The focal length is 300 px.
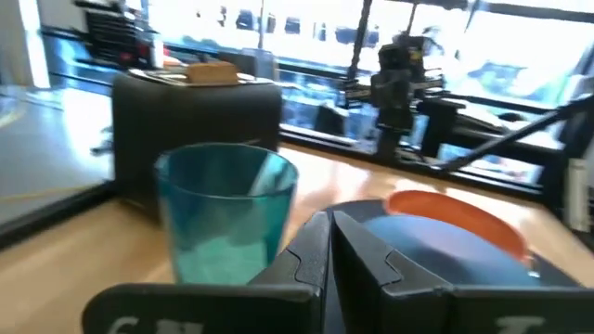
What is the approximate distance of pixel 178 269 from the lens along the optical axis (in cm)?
19.6

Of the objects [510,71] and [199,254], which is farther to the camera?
[510,71]

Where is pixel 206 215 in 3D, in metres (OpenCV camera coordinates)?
(-0.053, 0.026, 0.170)

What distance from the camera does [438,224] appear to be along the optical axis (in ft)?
1.176

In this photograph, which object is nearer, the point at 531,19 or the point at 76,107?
the point at 531,19

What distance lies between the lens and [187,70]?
0.350 metres

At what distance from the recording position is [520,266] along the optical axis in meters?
0.298

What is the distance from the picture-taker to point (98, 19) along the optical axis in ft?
6.776

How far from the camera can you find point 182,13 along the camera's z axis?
353.4cm

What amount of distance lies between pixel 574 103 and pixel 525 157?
1.226 feet

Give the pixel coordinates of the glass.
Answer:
(227, 224)

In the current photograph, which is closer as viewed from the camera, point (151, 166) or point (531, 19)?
point (151, 166)

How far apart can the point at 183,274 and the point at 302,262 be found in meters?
0.157

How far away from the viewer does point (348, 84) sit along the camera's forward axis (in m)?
0.597

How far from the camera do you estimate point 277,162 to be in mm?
231

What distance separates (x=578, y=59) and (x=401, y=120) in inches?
132.23

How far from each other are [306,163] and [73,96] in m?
4.136

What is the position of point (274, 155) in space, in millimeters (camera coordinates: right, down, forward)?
(-20, -11, 232)
